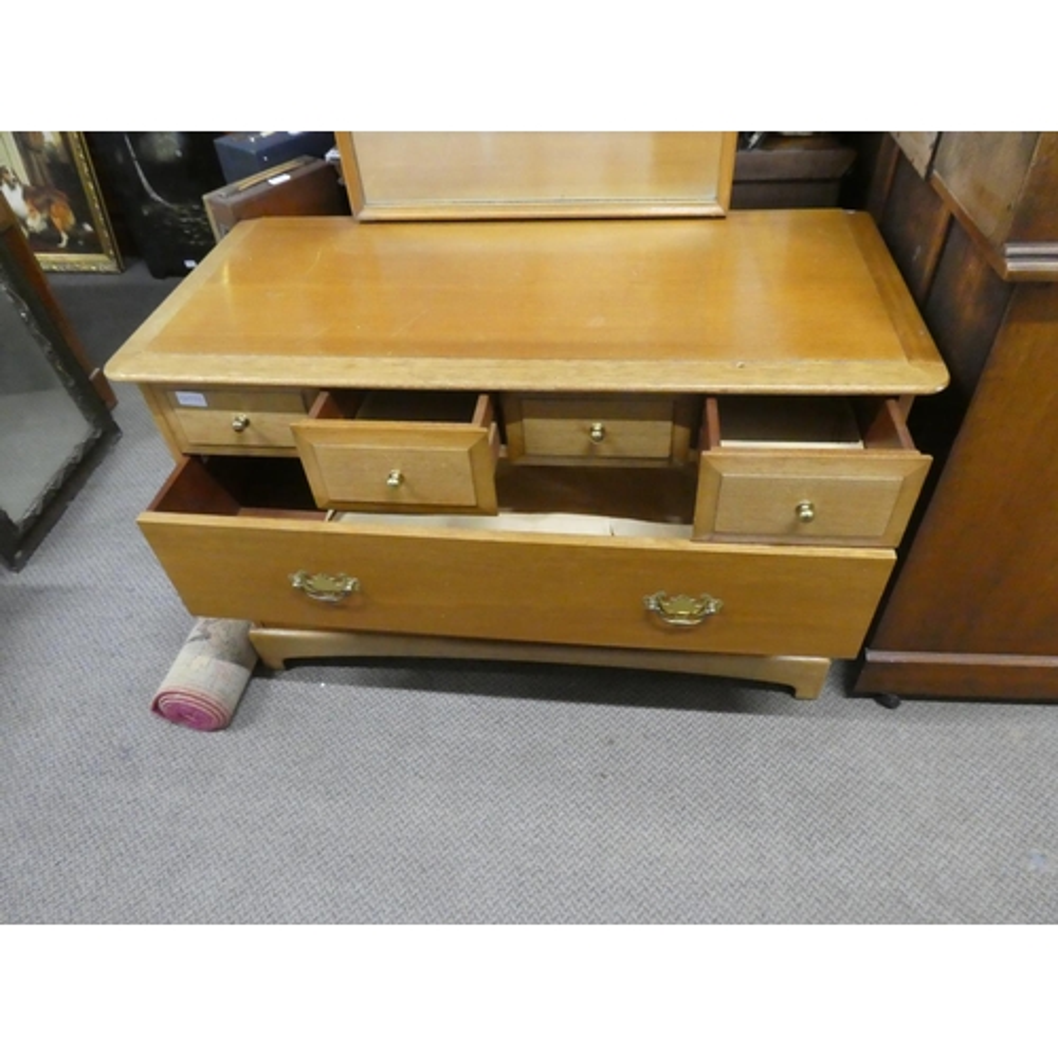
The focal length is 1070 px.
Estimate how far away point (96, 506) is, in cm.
198.4
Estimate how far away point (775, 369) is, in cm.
121.6
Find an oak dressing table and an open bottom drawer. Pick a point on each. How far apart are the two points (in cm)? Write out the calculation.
Oak dressing table: pixel (540, 439), depth ≈ 132.4 cm
Open bottom drawer: pixel (502, 580), depth ≈ 131.8 cm
Gap in the image plane ≈ 18.2 cm
Depth gap = 132.4 - 131.8 = 0.6 cm
Total distance = sqrt(gap in the image plane^2 + depth gap^2) = sqrt(18.2^2 + 0.6^2) = 18.2 cm
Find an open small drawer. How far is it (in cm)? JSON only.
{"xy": [807, 470], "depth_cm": 119.1}
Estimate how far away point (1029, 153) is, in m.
1.060
